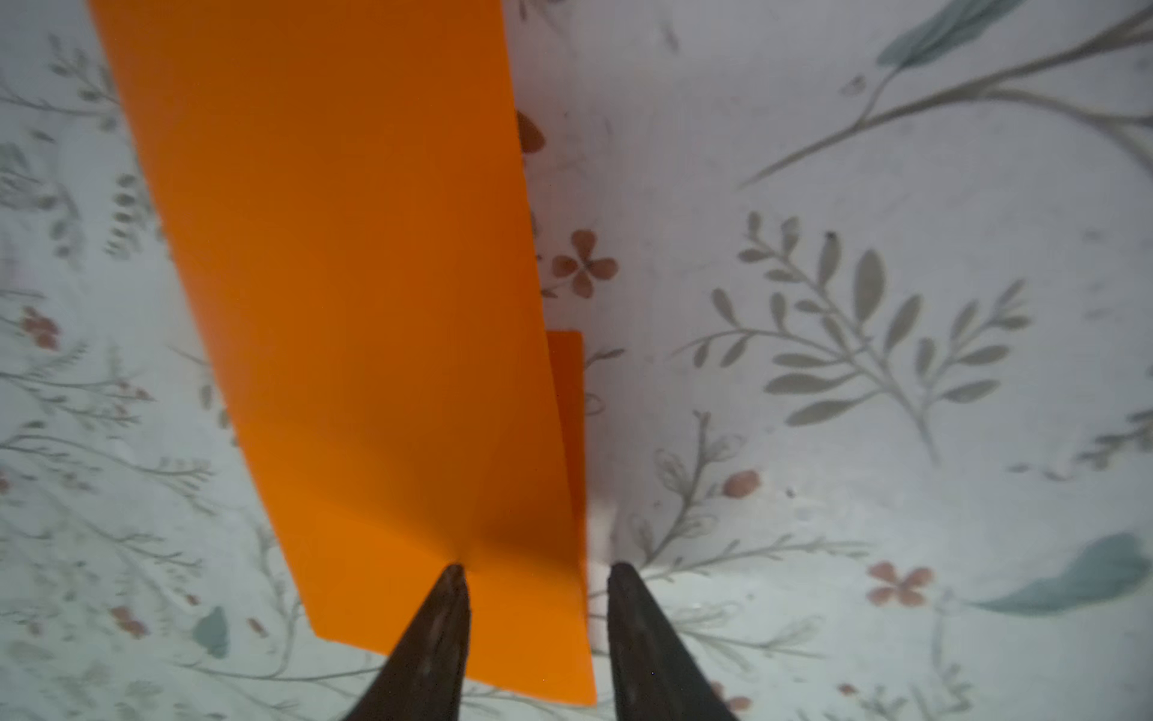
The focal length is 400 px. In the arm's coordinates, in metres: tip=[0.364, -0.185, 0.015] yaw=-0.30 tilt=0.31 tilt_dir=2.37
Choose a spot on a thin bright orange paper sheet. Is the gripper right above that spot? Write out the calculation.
Thin bright orange paper sheet: pixel (322, 121)
Spot straight below the gripper: (545, 569)
Offset right in the picture ≈ -0.045 m
Offset up in the picture ≈ 0.094 m
Picture right, in the arm's axes = (cos(yaw), sin(yaw)) = (cos(-0.30), sin(-0.30)) = (0.955, -0.296)
Picture up, in the arm's axes = (-sin(yaw), cos(yaw)) = (0.296, 0.955)
Move = offset right · picture right + offset up · picture up = -0.045 · (0.955, -0.296) + 0.094 · (0.296, 0.955) = (-0.015, 0.103) m
New position = tip + move = (0.364, -0.185) + (-0.015, 0.103) = (0.349, -0.082) m
Distance to move = √((-0.015)² + 0.103²) = 0.104 m
Lined up (within 0.02 m)? 0.104 ≥ 0.02, so no
